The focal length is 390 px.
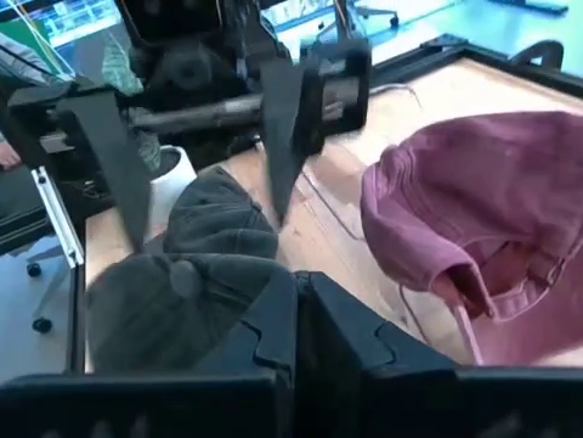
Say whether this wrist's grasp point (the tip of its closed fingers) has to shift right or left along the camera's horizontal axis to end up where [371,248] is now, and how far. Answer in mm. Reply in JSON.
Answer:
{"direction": "right", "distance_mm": 44}

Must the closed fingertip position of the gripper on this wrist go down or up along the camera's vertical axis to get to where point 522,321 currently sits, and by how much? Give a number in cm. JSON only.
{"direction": "down", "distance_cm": 5.7}

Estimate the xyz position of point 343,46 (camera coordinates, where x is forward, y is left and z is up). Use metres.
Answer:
(0.194, -0.025, 0.084)

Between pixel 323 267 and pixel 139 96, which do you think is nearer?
pixel 139 96

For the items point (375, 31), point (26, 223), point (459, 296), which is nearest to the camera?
point (459, 296)

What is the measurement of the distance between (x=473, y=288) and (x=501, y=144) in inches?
4.34

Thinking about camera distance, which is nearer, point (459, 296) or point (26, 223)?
point (459, 296)

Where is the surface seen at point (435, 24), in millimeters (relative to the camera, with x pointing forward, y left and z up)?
(3147, -1129, 1527)

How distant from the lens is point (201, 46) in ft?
0.648

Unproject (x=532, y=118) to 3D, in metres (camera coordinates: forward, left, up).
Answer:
(0.264, -0.157, 0.065)

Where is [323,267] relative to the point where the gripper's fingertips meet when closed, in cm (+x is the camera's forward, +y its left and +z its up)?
(33.6, -3.2, -3.5)

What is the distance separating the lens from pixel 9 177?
1.245 metres

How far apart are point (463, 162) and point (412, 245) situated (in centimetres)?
10.7

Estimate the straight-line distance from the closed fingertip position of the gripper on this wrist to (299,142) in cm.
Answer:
10.8

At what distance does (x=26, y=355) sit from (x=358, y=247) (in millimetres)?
1666

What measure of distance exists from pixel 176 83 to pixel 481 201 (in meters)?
0.214

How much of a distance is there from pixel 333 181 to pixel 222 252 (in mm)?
198

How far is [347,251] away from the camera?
0.457 m

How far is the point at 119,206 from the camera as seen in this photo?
162 millimetres

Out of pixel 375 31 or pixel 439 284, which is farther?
pixel 375 31

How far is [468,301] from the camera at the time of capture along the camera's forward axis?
0.228 metres

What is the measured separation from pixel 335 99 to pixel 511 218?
0.151m

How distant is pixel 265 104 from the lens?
0.184 meters

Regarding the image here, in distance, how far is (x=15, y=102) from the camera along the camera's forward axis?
18.3 centimetres

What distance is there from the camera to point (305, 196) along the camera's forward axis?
54.3cm

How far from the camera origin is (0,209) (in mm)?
1238

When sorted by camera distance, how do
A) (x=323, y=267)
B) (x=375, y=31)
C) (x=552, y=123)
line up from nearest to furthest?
(x=552, y=123) < (x=323, y=267) < (x=375, y=31)
